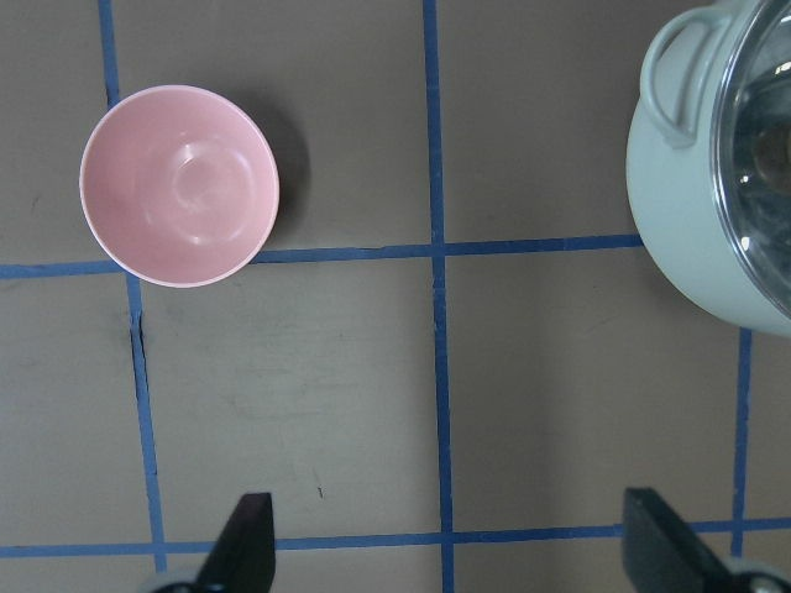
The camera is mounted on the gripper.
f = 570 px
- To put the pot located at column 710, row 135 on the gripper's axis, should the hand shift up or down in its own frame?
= up
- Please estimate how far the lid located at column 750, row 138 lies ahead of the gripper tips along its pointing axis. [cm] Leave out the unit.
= 24.4
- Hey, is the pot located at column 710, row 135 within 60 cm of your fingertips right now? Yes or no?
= yes
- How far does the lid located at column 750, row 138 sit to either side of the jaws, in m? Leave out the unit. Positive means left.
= -0.228
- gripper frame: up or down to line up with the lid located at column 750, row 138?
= up
